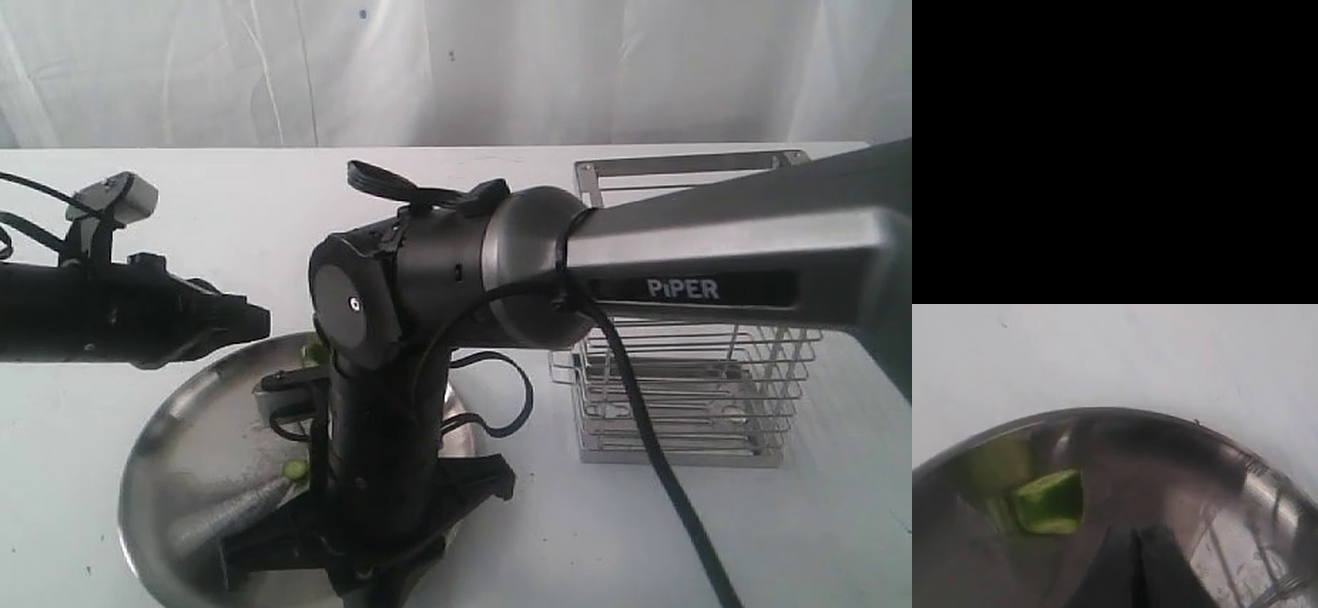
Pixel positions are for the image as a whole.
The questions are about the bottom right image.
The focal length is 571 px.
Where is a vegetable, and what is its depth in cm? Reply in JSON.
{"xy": [1049, 501], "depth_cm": 22.6}
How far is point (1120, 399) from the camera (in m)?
0.266
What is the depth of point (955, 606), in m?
0.194
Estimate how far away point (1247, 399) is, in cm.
31.2
